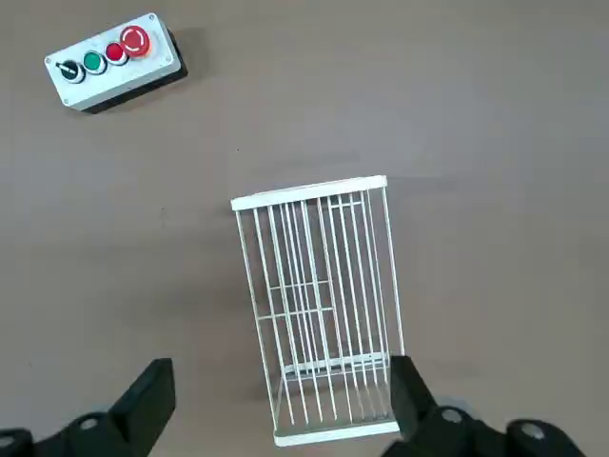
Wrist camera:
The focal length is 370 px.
- i need the depth for the spot at 133,430
Give it in meters. Just the number.
= 0.109
- i need the depth for the spot at 52,380
Give it in meters. Just the number.
= 0.633
- i need the depth for the spot at 564,418
Give it in meters. Just the number.
= 0.632
- i need the depth for the spot at 169,67
Give it in meters. Just the number.
= 0.513
- i need the depth for the spot at 201,16
Give it in meters. Just the number.
= 0.557
- i need the depth for the spot at 233,407
Give it in meters. Just the number.
= 0.637
